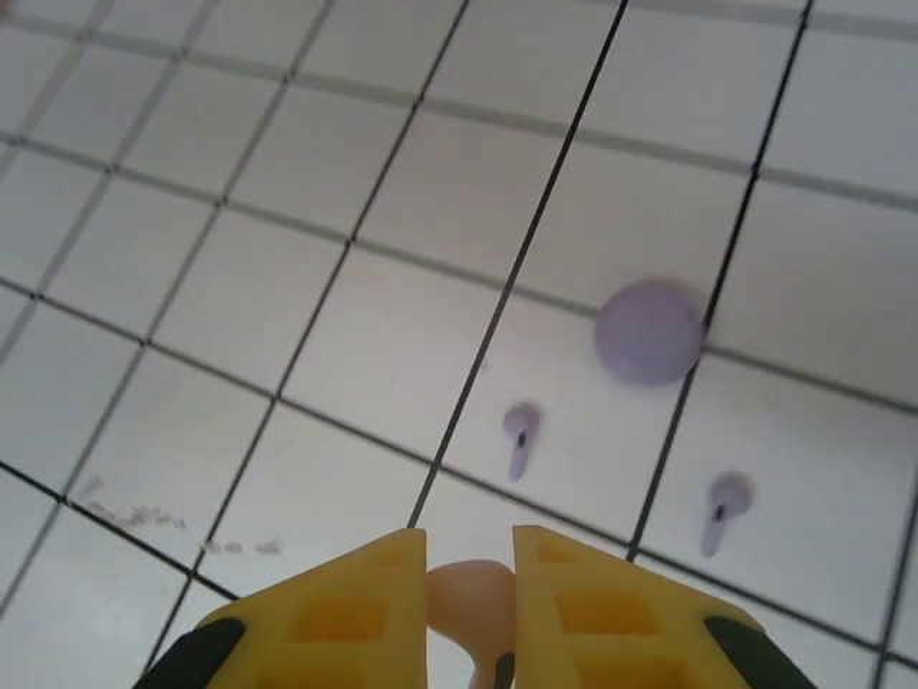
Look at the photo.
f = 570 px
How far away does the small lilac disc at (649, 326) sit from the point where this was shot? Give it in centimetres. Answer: 26.1 cm
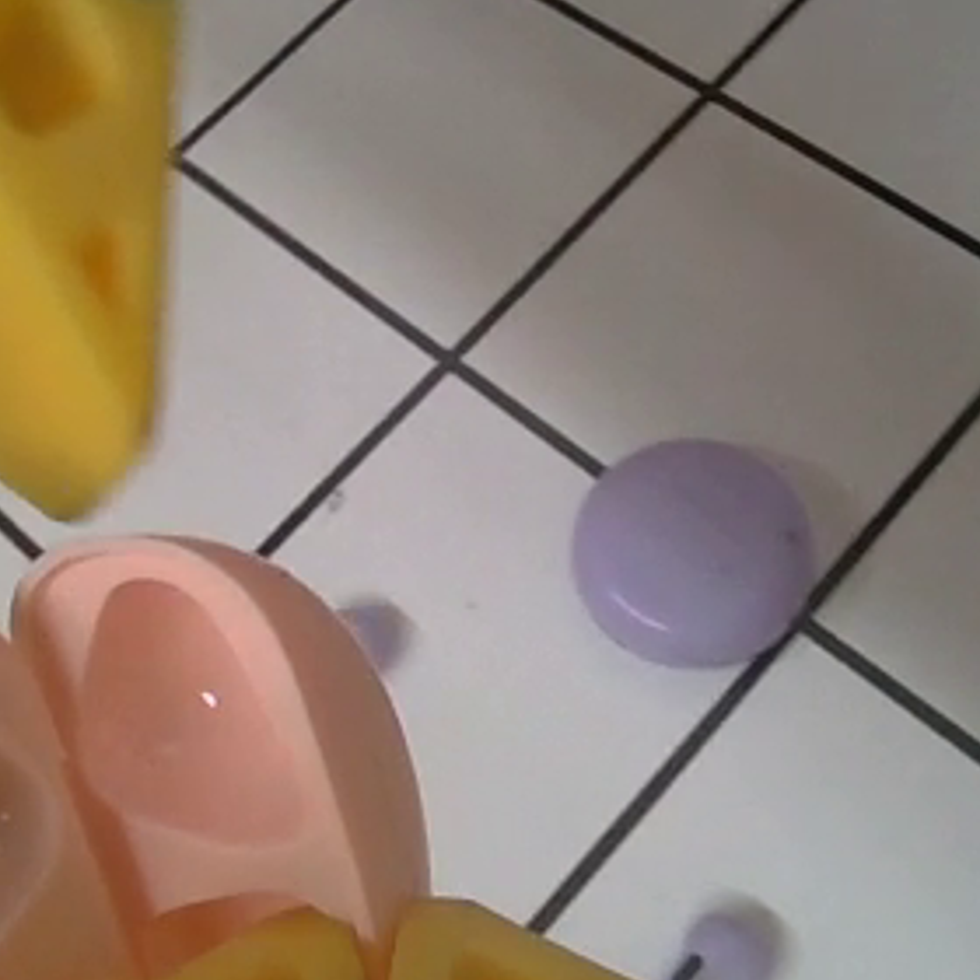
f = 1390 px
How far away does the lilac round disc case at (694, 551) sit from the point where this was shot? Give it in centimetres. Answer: 28.2 cm
